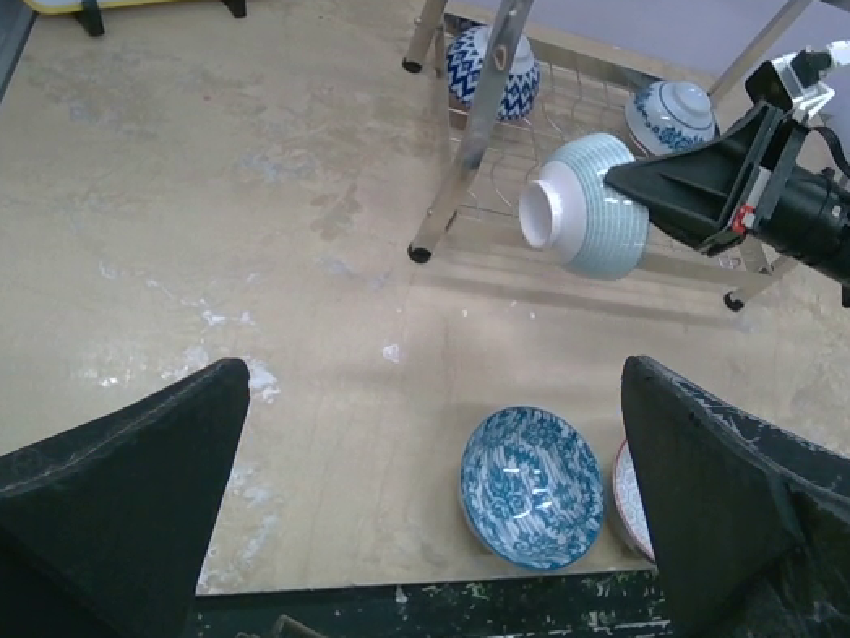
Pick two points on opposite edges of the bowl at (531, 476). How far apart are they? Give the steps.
Physical size: about 11.6 cm
Opposite edges: (532, 408), (532, 569)
Apparent size = 569 - 408 = 161 px
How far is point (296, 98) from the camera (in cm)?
65.4
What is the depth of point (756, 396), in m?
0.676
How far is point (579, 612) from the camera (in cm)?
49.4
